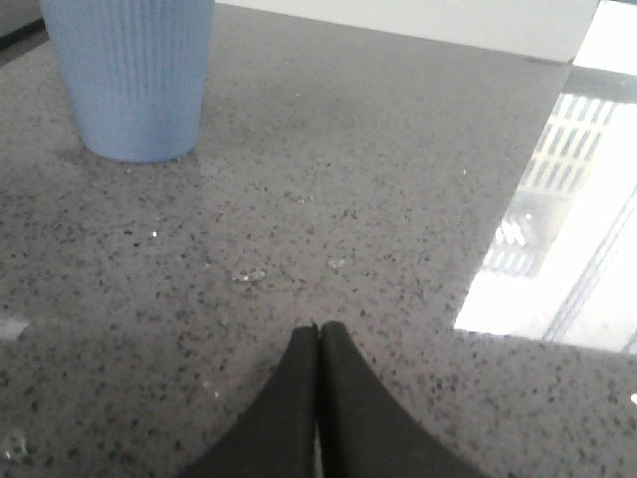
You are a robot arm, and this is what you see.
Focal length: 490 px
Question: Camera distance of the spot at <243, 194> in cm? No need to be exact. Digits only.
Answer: 23

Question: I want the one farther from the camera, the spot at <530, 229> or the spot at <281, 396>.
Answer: spot at <530, 229>

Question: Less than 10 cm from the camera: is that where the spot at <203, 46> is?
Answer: no

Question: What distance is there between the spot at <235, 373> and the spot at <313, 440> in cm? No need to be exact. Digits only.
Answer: 8

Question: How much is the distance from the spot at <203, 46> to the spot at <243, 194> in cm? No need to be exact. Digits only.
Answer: 7

